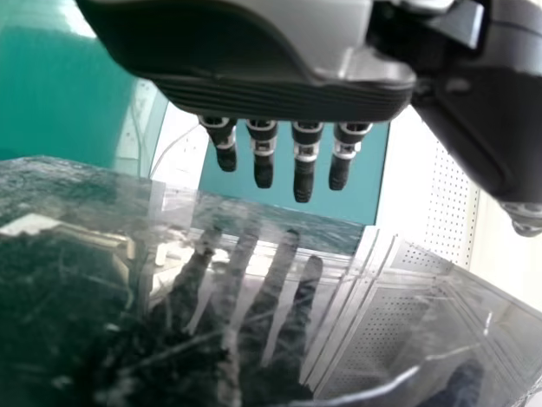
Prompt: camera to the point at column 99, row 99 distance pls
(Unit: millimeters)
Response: Close to 240 millimeters.

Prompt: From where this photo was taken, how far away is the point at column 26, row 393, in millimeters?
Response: I'd say 29 millimeters.

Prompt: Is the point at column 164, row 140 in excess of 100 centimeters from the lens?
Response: Nope

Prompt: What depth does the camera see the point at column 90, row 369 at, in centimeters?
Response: The camera is 3.7 centimeters from the point at column 90, row 369.

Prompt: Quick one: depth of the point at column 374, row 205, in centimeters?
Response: I'd estimate 64.1 centimeters.

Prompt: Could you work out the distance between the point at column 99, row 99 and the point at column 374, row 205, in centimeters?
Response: It's about 52.7 centimeters.

